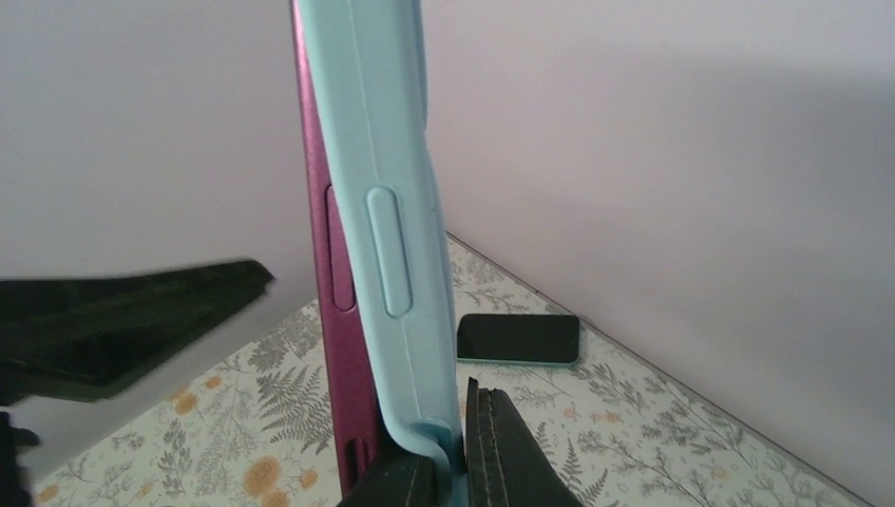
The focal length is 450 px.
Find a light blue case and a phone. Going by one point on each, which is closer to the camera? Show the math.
Light blue case: pixel (362, 32), depth ≈ 4.9 cm
Phone: pixel (514, 338), depth ≈ 53.5 cm
Compare the depths: 4.9 < 53.5
Closer: light blue case
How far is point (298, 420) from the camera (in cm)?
52.3
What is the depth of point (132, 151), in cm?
51.0
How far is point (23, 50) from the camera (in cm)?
42.7
